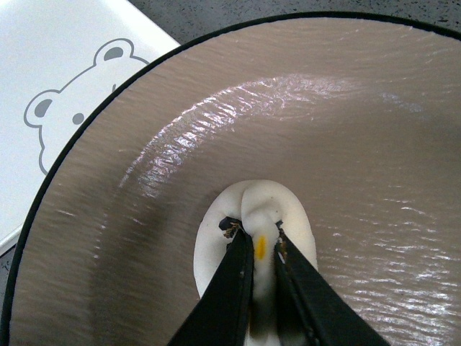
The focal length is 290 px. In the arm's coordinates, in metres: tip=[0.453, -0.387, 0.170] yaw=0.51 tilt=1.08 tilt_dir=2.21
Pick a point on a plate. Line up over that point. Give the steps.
Plate: at (333, 108)
Going straight down, the gripper lands at: (255, 237)
Error right in the picture ≈ 0.038 m
Error up in the picture ≈ 0.064 m
Picture right, in the arm's axes = (cos(yaw), sin(yaw)) = (cos(0.51), sin(0.51)) = (0.873, 0.488)
Picture up, in the arm's axes = (-sin(yaw), cos(yaw)) = (-0.488, 0.873)
Move = error right × picture right + error up × picture up = 0.038 × (0.873, 0.488) + 0.064 × (-0.488, 0.873) = (0.002, 0.074) m
Goal = tip + move = (0.453, -0.387) + (0.002, 0.074) = (0.455, -0.313) m
Distance to move = √(0.002² + 0.074²) = 0.074 m
Already lined up (within 0.02 m)? 0.074 ≥ 0.02, so no
